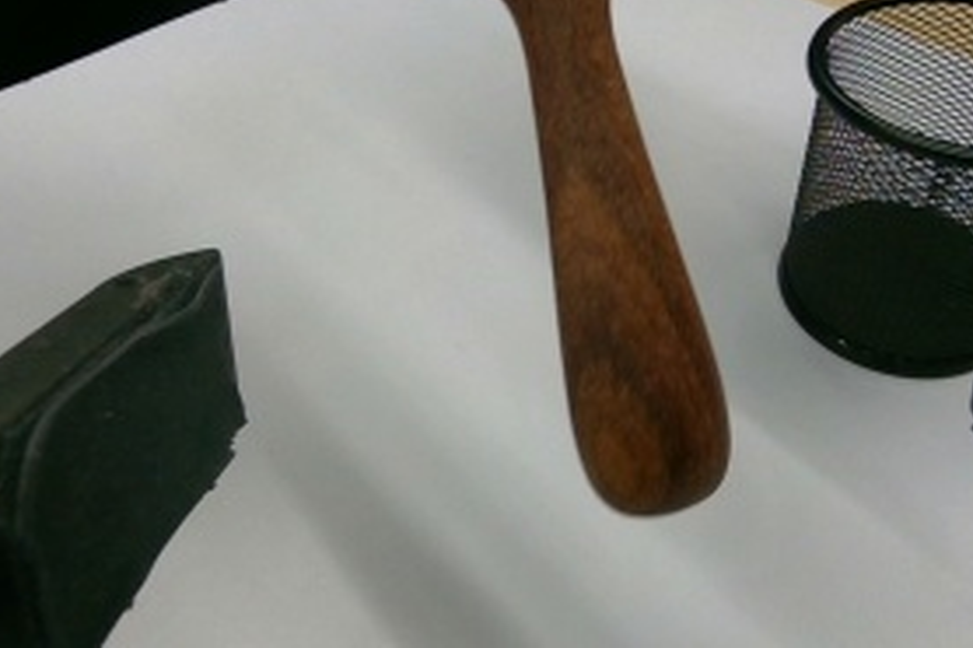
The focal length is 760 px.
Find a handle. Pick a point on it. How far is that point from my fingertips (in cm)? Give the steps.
Where the fingertips would meet: at (594, 271), depth: about 11.2 cm
Handle: at (645, 397), depth: about 13.9 cm
Forward = object depth - fingertip depth = 13.9 - 11.2 = 2.7 cm
Right of the fingertips: about 1.2 cm
Down from the fingertips: about 2.5 cm
Distance = sqrt(forward^2 + right^2 + down^2) = sqrt(2.7^2 + 1.2^2 + 2.5^2) = 3.9 cm
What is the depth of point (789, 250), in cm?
28.3
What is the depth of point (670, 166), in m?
0.35
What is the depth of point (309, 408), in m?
0.27
